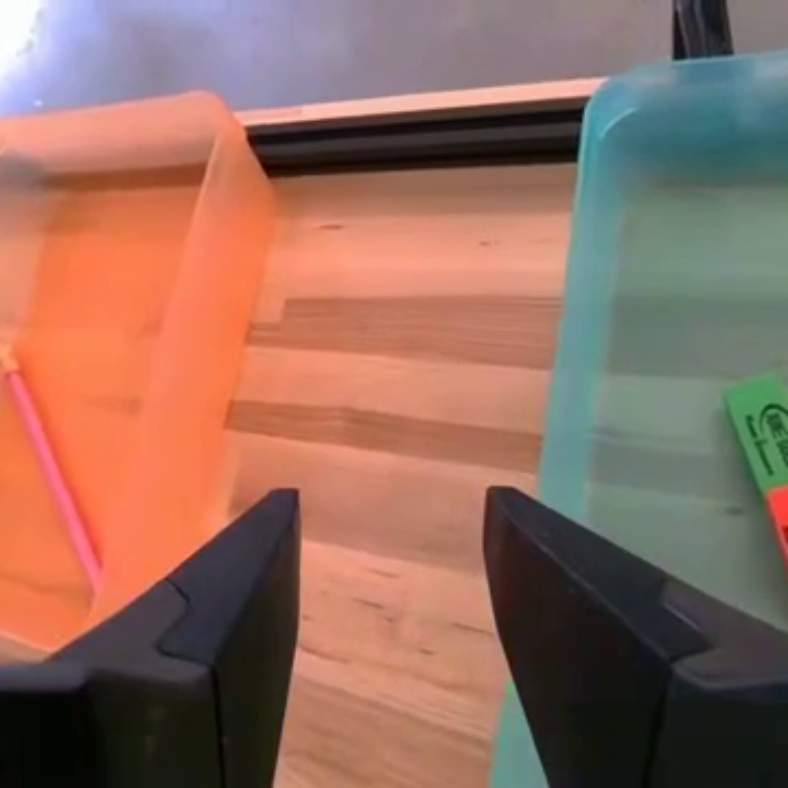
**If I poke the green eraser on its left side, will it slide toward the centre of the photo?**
No

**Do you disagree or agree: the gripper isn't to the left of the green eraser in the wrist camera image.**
Disagree

